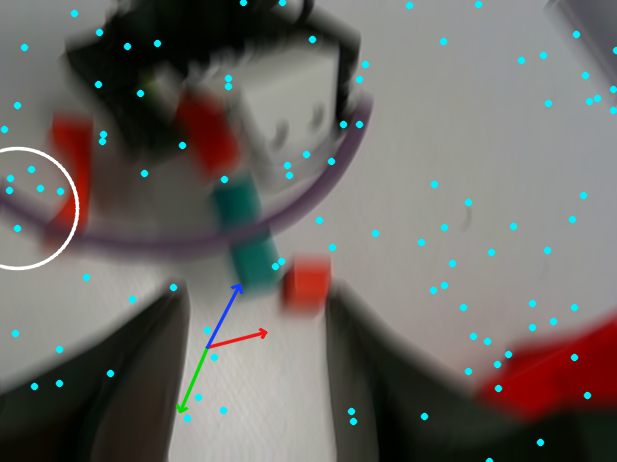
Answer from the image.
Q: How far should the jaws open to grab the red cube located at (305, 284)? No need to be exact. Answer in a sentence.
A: The red cube located at (305, 284) has a width of 29 mm.
